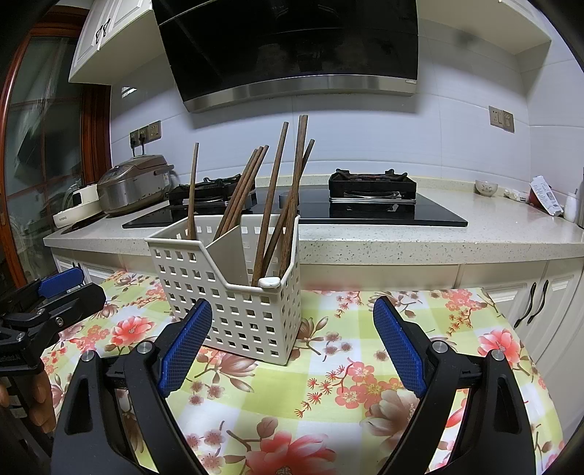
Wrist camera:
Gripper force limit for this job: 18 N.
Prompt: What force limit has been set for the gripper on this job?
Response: 18 N

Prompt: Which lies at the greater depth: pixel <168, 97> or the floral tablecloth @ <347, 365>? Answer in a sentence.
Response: Between the floral tablecloth @ <347, 365> and pixel <168, 97>, the one that lies farther from the camera is pixel <168, 97>.

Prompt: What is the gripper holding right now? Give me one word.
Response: Nothing

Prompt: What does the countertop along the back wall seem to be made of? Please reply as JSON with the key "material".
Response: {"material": "speckled stone"}

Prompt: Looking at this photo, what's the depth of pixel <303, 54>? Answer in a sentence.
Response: The depth of pixel <303, 54> is 55.9 cm.

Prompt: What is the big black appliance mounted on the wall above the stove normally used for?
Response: It draws away smoke, steam and smells while someone is cooking.

